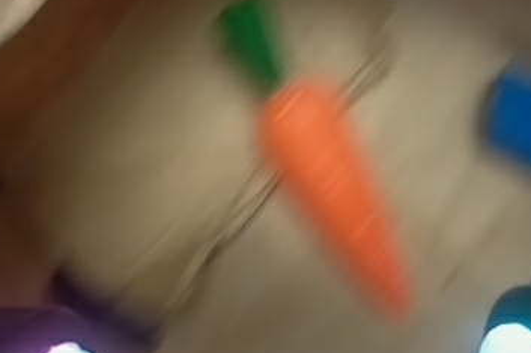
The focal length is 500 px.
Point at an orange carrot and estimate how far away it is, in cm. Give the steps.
Pixel: (310, 146)
Edge pixels: (305, 214), (375, 187)
Size in the image = √((375 − 305)² + (214 − 187)²) = 75 px
Physical size ≈ 2.6 cm
Distance = focal length × physical size / size in the image = 500 × 2.6 / 75 = 17.3 cm
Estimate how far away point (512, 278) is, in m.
0.182
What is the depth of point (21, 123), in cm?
19.1
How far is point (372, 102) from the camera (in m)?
0.188
